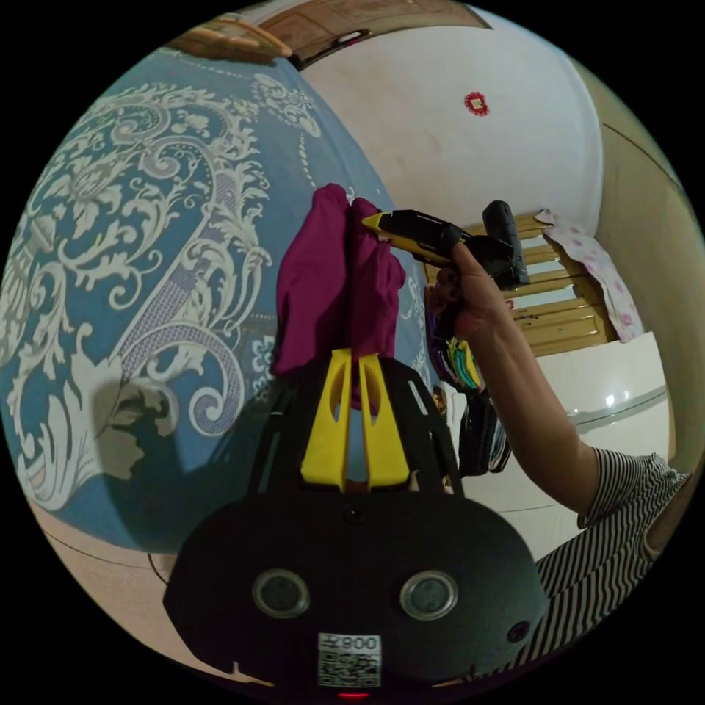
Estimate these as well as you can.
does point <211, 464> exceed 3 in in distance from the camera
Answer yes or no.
Yes

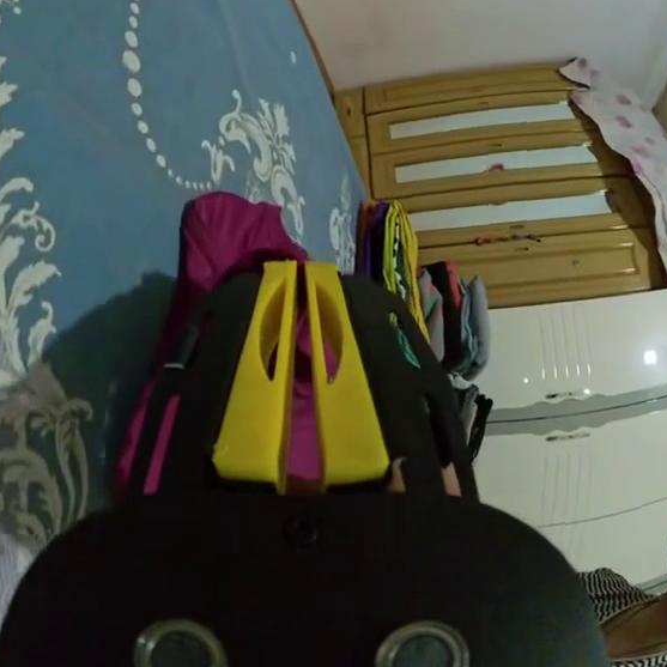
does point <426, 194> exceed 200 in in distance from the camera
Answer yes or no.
No

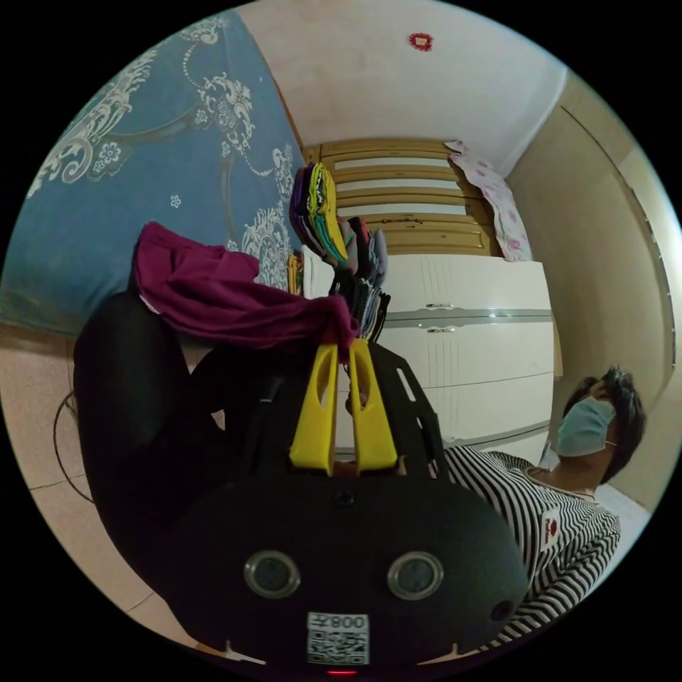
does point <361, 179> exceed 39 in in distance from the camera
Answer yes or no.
Yes

